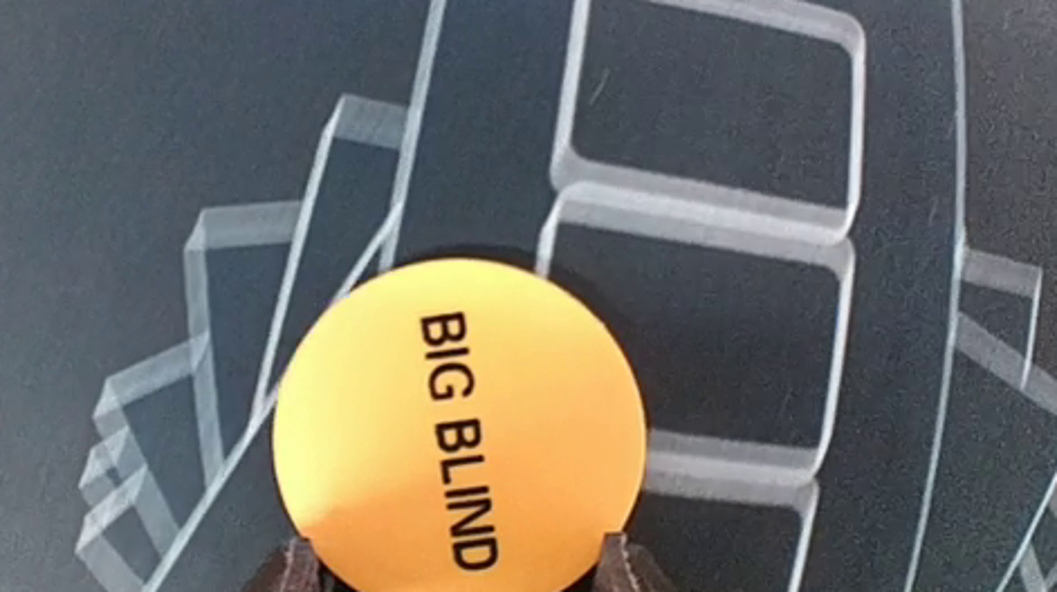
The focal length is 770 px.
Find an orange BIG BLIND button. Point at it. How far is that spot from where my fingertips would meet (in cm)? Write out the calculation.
Where the fingertips would meet: pixel (458, 581), depth ≈ 9.4 cm
Orange BIG BLIND button: pixel (458, 438), depth ≈ 9.3 cm
Forward = object depth − fingertip depth = 9.3 − 9.4 = -0.1 cm
Right of the fingertips ≈ 0.0 cm
Down from the fingertips ≈ -2.1 cm
Total distance = √(forward² + right² + down²) = √((-0.1)² + 0.0² + (-2.1)²) = 2.1 cm
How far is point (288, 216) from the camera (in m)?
0.106
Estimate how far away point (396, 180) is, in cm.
10.6
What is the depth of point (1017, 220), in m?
0.103
